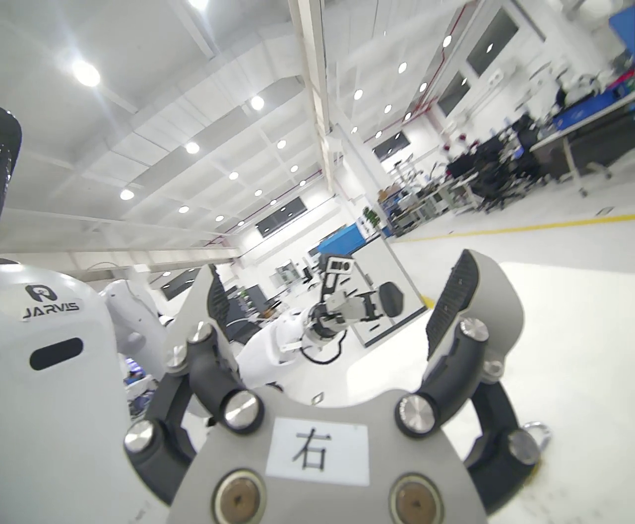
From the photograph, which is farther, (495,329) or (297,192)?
(297,192)

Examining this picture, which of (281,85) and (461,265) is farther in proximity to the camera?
(281,85)

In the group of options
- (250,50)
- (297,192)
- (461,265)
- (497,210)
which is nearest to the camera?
(461,265)

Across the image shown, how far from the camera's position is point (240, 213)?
7.104 m

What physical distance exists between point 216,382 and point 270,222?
24.278 ft

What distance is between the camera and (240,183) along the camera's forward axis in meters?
6.039

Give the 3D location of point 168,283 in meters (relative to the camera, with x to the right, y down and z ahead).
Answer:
(-4.294, 0.894, 6.352)

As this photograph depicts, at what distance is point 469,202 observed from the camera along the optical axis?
4.902m

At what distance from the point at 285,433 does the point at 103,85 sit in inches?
164.53

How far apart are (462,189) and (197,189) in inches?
231.53

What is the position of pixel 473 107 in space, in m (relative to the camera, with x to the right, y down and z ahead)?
(3.703, -3.577, 5.772)

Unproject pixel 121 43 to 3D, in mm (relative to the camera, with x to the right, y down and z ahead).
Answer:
(-2263, -2293, 2314)

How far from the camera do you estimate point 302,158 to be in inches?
258.49

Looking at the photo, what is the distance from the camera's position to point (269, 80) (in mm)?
3646

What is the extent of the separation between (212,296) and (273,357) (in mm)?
434

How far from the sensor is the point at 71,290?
31.2 centimetres

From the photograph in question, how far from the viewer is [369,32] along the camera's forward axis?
3.819m

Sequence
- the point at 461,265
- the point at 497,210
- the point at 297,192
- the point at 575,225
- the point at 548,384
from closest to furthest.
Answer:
1. the point at 461,265
2. the point at 548,384
3. the point at 575,225
4. the point at 497,210
5. the point at 297,192

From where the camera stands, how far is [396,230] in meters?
6.552

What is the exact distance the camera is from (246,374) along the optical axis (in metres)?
0.499

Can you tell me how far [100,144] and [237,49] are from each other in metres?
2.391

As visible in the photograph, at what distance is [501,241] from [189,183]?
5.739 metres

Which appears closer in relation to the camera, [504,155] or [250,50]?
[250,50]
